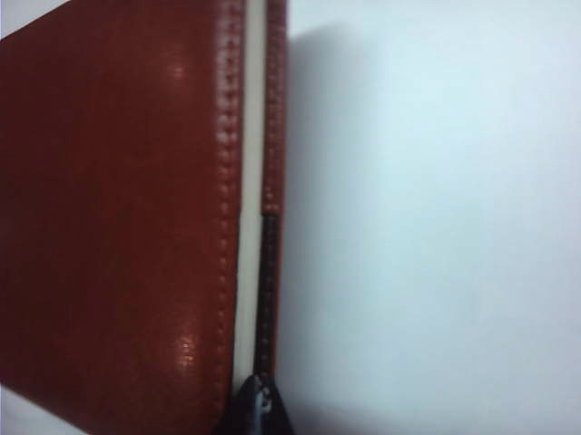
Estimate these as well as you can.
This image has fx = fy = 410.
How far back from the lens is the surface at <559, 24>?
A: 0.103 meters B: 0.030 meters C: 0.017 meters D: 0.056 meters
A

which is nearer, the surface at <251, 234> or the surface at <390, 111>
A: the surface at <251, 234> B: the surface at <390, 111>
A

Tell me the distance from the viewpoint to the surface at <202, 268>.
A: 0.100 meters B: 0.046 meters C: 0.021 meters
A

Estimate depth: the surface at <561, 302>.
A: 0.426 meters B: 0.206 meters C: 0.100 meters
C

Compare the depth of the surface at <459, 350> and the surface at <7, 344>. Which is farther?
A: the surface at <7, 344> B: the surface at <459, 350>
A

